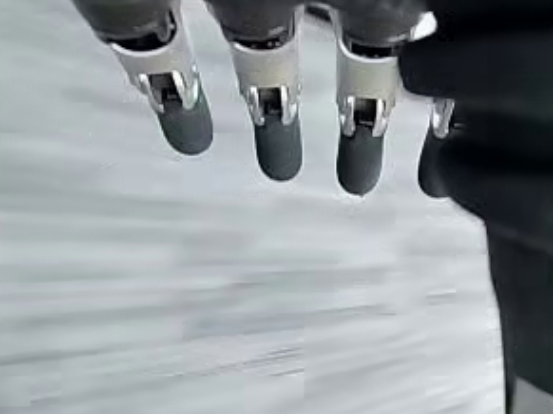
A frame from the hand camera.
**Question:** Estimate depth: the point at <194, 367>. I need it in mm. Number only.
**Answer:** 853

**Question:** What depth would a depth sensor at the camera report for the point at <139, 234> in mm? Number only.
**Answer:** 866

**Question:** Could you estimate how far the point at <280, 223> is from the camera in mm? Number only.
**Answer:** 1060

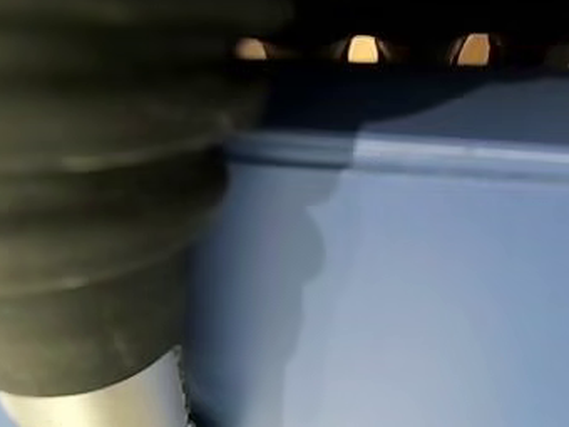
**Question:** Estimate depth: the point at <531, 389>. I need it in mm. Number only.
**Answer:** 81

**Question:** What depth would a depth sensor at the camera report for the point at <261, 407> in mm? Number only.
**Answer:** 107

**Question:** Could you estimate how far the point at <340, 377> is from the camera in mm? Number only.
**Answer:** 103

